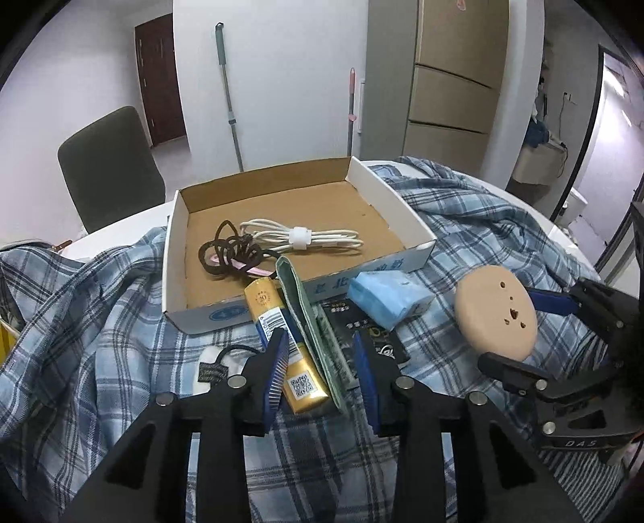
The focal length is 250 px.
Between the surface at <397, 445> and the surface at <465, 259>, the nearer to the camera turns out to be the surface at <397, 445>.
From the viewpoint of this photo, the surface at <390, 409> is 0.069 meters away.
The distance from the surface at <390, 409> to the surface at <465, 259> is 0.246 meters.
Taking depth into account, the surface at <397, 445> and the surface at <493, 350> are 0.089 meters apart.
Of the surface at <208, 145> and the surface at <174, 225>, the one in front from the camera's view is the surface at <174, 225>.
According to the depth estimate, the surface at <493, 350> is 0.126 meters from the camera.
